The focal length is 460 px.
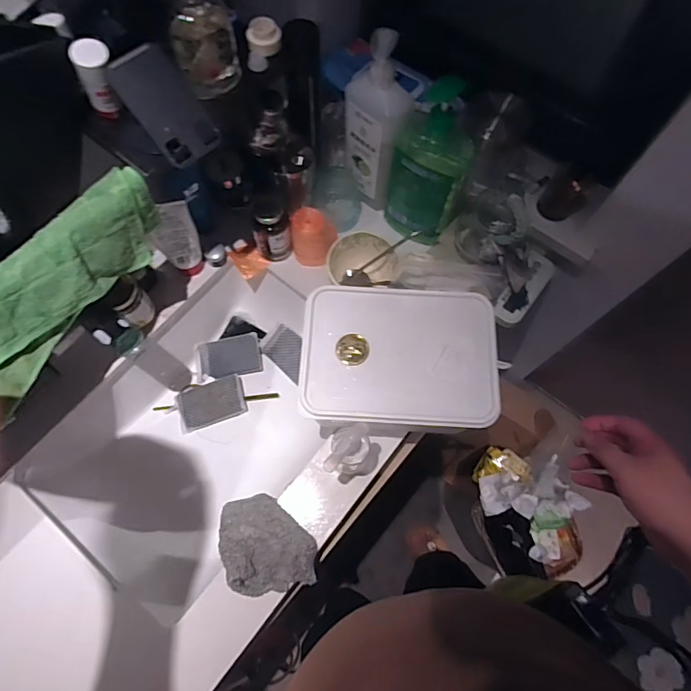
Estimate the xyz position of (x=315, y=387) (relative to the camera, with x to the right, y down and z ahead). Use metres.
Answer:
(-0.038, 0.054, 0.591)

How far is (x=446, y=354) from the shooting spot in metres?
0.607

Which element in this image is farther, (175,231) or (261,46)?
(175,231)

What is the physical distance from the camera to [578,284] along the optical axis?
809mm

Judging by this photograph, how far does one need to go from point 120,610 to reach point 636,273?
0.877 m

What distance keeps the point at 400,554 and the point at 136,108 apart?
1.271 meters

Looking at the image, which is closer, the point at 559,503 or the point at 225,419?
the point at 225,419

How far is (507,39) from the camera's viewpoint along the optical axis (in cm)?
71.5

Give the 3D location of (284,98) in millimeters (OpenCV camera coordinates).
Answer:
(-88, -359, 667)

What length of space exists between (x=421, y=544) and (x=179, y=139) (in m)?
1.228

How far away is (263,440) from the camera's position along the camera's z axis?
31.74 inches

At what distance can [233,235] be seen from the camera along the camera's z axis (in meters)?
0.825

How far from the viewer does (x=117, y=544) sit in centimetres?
69.7

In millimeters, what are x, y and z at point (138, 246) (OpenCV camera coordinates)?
(-265, -127, 589)

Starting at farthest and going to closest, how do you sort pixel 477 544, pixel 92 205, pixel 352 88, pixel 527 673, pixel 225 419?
pixel 477 544 → pixel 225 419 → pixel 352 88 → pixel 92 205 → pixel 527 673

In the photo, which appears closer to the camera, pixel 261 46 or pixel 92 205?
pixel 92 205

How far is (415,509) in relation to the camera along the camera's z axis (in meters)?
1.364

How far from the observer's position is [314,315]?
2.044ft

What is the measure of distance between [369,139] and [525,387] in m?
0.768

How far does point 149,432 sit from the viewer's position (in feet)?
2.688

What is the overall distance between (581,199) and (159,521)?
0.835m

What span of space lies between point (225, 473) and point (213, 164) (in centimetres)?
51.3

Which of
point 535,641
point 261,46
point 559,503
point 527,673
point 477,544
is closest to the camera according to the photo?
point 527,673
